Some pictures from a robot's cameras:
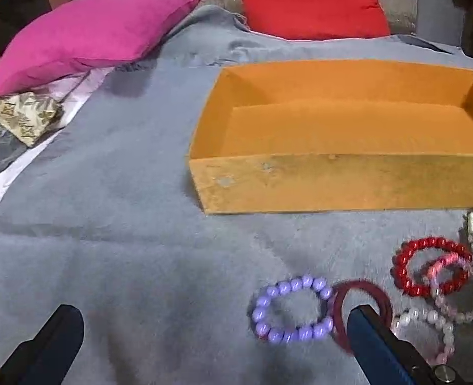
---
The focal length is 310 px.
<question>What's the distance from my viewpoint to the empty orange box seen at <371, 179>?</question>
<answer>roughly 22.0 centimeters</answer>
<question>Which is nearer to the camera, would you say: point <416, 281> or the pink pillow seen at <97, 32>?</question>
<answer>point <416, 281></answer>
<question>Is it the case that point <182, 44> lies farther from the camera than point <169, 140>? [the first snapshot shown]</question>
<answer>yes</answer>
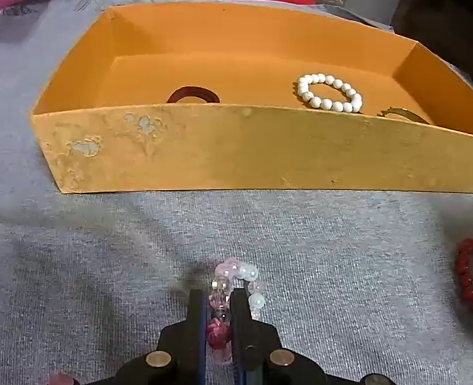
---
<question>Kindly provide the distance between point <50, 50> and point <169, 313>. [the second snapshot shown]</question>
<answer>roughly 36.6 centimeters</answer>
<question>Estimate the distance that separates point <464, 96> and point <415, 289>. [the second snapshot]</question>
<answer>roughly 23.0 centimeters</answer>
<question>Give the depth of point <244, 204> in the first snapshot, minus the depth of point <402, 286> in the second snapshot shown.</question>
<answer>9.7 centimeters</answer>
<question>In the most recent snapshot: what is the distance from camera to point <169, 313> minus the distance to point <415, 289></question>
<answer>roughly -2.2 centimeters</answer>
